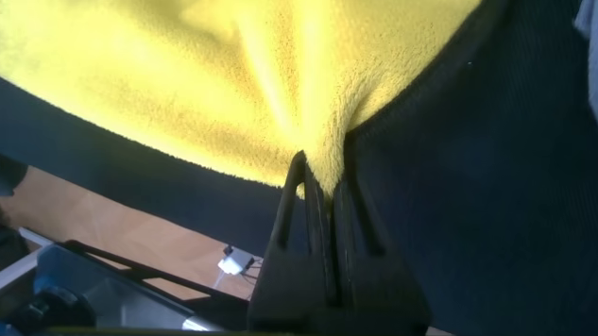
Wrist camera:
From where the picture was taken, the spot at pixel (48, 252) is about 375 mm away.
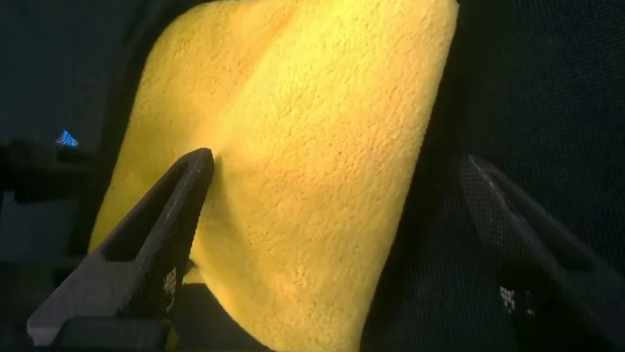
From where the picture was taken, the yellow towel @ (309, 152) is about 113 mm away.
